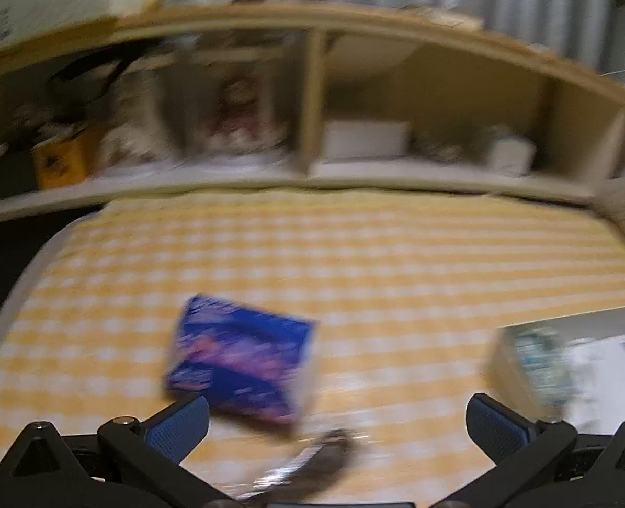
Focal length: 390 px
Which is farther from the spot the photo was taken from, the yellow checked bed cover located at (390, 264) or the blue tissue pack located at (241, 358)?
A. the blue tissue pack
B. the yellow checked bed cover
B
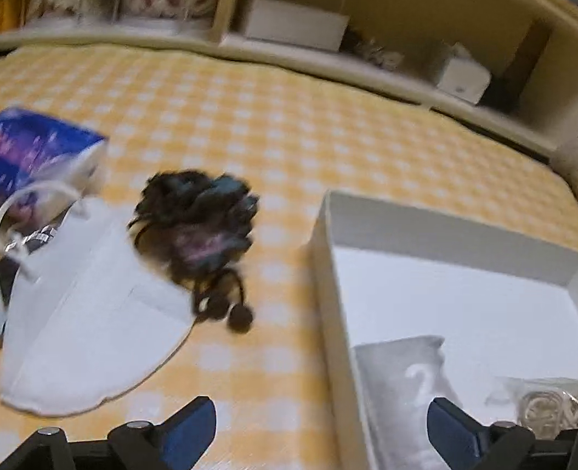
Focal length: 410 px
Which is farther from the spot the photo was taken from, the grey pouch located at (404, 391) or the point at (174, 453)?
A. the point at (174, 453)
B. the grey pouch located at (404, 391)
B
